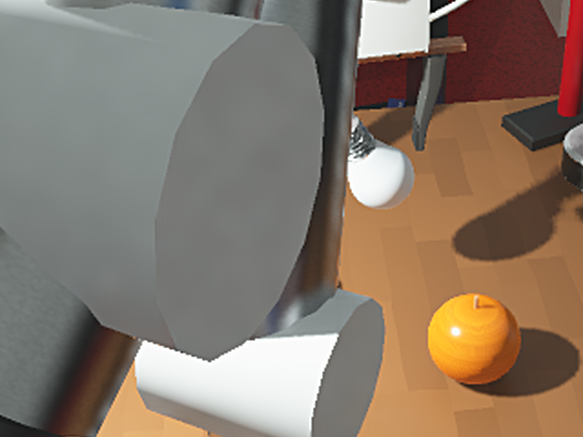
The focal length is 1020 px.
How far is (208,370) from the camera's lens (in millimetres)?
486

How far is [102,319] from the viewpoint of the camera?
25.6 cm

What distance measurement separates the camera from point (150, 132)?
0.23m

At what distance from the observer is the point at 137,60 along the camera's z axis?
0.24 m
